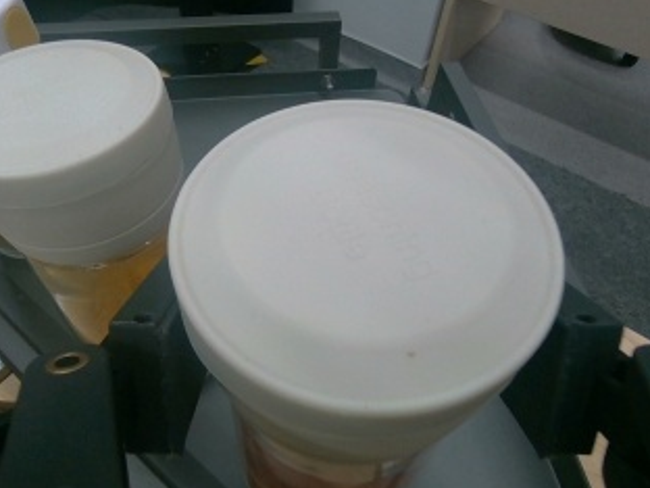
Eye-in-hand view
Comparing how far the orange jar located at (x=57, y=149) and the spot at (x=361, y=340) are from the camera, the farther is the orange jar located at (x=57, y=149).
